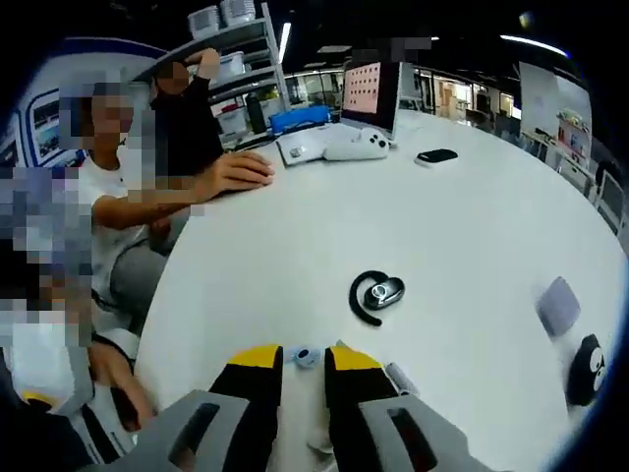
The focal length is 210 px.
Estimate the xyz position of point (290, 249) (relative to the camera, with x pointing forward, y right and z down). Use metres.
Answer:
(0.211, -0.017, 0.000)

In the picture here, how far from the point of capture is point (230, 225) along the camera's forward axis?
27.0 centimetres

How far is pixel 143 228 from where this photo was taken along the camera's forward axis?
0.646 m

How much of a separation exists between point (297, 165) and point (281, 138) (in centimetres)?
28.4

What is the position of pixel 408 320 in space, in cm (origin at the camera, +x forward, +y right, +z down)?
(13.1, 7.3, 5.1)

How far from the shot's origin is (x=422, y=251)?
17.5 centimetres

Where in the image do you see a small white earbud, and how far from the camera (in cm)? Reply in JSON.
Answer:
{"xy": [307, 355], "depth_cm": 11.5}

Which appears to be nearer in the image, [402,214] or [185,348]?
[185,348]

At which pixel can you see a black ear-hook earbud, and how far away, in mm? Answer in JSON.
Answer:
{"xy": [376, 295], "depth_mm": 143}

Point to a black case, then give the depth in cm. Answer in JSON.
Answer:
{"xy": [435, 155], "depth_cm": 31.4}

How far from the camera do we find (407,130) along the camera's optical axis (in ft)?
1.791

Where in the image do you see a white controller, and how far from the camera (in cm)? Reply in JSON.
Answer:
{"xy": [349, 147], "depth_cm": 35.0}

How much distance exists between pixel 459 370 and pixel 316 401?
9.6 cm

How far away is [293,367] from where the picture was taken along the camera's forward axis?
12.2 cm

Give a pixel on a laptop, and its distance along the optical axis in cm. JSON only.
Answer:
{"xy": [369, 93], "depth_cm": 41.3}

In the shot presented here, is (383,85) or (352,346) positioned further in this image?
(383,85)

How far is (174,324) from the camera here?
161mm

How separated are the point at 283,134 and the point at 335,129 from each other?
240 mm

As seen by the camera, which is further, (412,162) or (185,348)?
(412,162)

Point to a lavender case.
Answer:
(558, 305)

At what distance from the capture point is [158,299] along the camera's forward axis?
0.189 meters

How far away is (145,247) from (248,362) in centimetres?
77.7

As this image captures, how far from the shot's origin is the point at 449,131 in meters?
0.542
